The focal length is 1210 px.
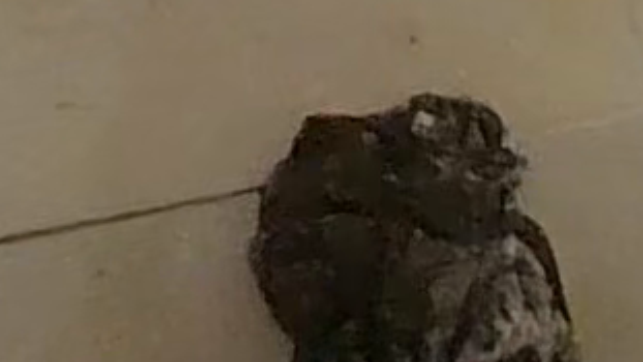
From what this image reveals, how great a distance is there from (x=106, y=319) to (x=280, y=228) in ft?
0.361

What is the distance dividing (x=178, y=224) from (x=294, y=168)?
0.241 ft

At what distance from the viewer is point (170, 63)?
710 millimetres

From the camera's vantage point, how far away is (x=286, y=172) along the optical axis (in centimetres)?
67.8

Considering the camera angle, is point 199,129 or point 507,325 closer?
point 507,325

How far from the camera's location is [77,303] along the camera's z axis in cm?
68.4

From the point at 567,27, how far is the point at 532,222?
12.1cm

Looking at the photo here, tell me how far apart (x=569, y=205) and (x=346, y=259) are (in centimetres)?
14.7

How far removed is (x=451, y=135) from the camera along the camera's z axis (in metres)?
0.671

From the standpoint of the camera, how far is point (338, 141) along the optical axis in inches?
26.42

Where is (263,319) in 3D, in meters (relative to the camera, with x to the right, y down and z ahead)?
(-0.032, 0.077, 0.673)

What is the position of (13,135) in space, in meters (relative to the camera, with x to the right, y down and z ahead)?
(-0.174, -0.026, 0.697)

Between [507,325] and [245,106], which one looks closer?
[507,325]

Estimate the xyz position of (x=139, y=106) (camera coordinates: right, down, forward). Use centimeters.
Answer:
(-10.5, -4.3, 70.8)

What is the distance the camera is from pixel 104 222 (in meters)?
0.698

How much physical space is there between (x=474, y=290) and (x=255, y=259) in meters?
0.125

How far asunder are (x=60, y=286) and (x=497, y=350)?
247mm

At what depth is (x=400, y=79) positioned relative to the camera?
0.713 m

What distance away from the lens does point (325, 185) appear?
0.671 meters

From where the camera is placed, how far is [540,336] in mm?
656
